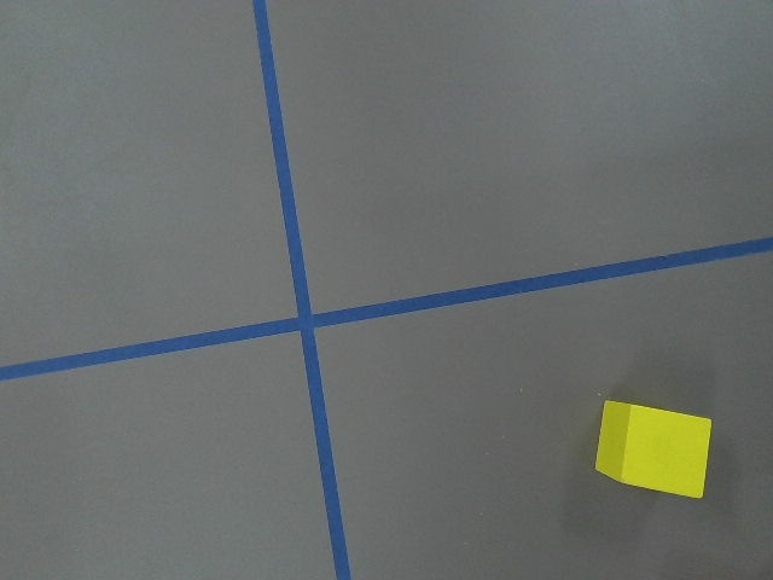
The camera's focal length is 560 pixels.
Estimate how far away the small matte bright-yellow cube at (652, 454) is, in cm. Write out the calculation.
Physical size ≈ 4.9 cm
Endpoints: (646, 487), (661, 410)
Apparent size = √((661 − 646)² + (487 − 410)²) = 78 px
Distance from the camera = focal length × physical size / apparent size = 560 × 4.9 / 78 = 35.2 cm
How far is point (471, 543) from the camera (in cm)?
39.4
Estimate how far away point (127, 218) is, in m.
0.430
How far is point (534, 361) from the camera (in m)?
0.407
